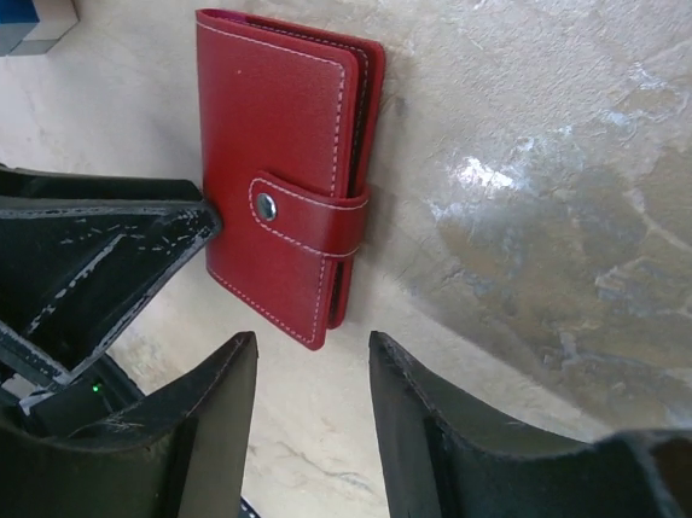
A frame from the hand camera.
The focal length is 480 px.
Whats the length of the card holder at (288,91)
around 102 millimetres
